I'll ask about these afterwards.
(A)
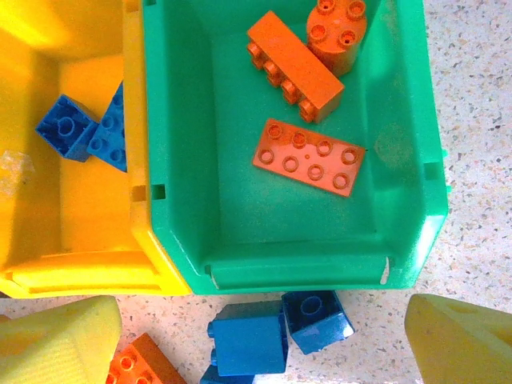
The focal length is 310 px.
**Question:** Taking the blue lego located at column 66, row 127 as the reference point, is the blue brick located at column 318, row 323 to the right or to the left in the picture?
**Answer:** right

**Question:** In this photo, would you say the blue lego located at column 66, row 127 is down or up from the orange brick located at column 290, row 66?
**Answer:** down

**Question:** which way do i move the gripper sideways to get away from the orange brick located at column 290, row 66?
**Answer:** left

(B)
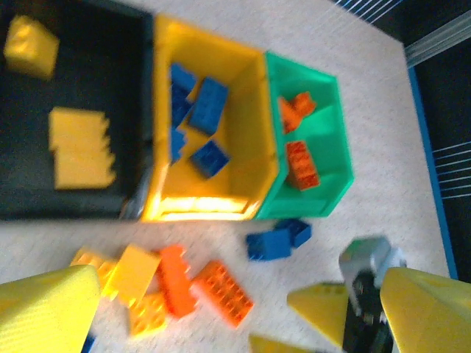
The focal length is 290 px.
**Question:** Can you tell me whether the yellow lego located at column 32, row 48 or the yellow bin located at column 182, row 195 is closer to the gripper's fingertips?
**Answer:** yellow bin

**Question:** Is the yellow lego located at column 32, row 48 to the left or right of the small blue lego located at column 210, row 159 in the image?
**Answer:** left

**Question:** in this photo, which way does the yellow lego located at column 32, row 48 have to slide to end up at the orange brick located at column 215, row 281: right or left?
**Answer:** right

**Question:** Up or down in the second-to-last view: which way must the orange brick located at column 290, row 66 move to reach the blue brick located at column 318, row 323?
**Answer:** down

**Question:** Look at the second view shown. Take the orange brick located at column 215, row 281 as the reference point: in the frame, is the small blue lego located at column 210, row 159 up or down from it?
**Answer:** up

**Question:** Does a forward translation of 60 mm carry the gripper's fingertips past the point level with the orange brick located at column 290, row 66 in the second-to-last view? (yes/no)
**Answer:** No.

